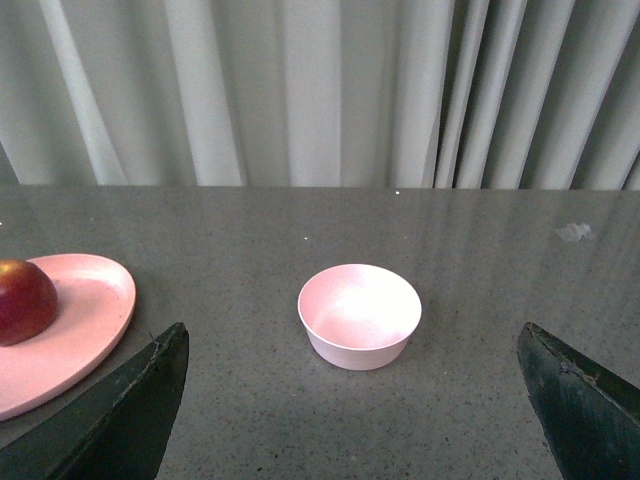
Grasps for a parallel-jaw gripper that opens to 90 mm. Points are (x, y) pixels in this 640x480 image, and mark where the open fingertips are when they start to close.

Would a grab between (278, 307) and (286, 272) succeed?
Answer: No

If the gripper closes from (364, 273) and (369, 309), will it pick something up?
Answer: Yes

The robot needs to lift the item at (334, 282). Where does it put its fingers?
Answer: [[296, 295], [339, 308]]

